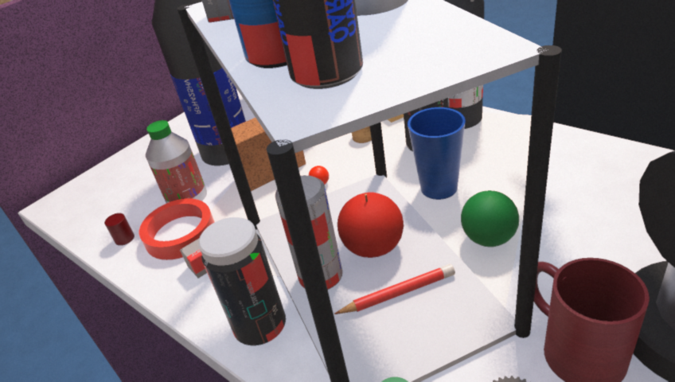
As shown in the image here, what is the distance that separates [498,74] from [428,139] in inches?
12.00

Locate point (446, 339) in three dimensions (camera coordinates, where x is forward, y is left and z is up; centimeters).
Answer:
(54.9, -11.0, -15.0)

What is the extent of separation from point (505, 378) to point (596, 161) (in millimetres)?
388

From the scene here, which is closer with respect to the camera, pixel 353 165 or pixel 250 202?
pixel 250 202

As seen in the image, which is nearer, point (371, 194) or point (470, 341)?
point (470, 341)

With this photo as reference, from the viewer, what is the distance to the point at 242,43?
0.406 m

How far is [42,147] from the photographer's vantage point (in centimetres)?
87.8

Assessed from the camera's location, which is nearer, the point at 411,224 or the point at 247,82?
the point at 247,82

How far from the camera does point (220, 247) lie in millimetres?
510

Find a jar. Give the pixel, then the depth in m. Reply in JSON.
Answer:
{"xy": [243, 280], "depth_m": 0.521}

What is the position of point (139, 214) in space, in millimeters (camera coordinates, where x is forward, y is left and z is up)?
(808, 294, -35)

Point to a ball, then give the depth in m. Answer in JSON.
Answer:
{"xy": [320, 173], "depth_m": 0.774}

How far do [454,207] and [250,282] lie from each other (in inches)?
12.28

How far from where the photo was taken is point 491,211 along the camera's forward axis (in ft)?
1.998

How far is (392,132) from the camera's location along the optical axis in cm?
87.9

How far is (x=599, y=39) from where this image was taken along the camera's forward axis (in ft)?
5.972

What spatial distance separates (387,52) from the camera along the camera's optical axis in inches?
15.80

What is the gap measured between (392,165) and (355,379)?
1.185 ft

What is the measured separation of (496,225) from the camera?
1.993ft

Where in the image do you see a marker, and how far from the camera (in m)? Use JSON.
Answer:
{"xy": [398, 289], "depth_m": 0.594}
